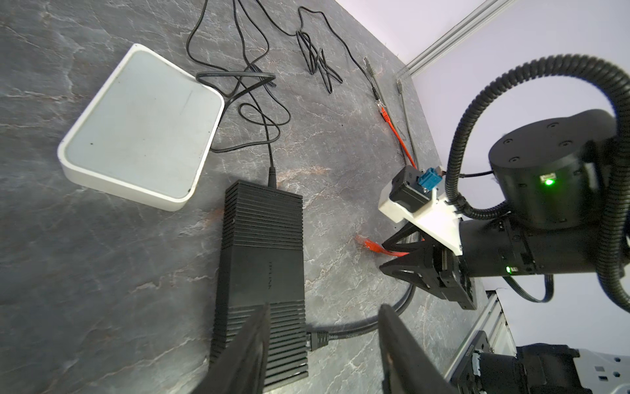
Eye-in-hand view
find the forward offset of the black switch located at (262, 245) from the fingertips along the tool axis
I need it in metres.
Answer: Roughly 0.082 m
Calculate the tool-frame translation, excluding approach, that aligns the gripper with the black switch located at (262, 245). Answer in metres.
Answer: Left 0.043 m, down 0.028 m
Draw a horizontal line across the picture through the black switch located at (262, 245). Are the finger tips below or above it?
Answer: Below
